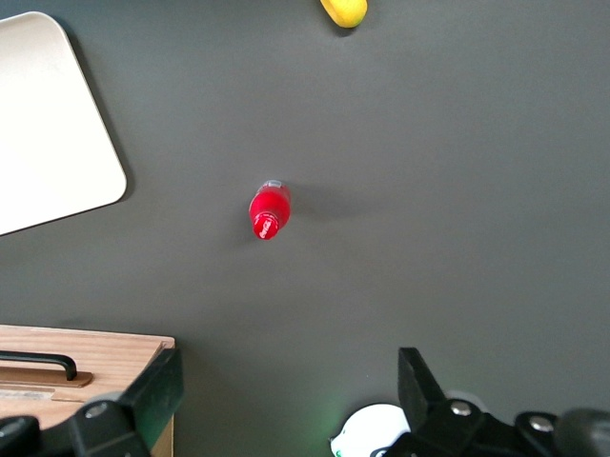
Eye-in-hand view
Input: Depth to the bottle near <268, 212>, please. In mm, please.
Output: About 429 millimetres.
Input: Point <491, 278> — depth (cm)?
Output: About 62.2 centimetres.
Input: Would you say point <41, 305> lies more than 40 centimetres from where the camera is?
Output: Yep.
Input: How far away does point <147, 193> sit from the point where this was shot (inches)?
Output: About 21.8 inches.
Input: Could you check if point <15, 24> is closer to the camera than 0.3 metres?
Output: Nope.
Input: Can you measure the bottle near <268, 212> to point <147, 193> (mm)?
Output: About 237 millimetres.
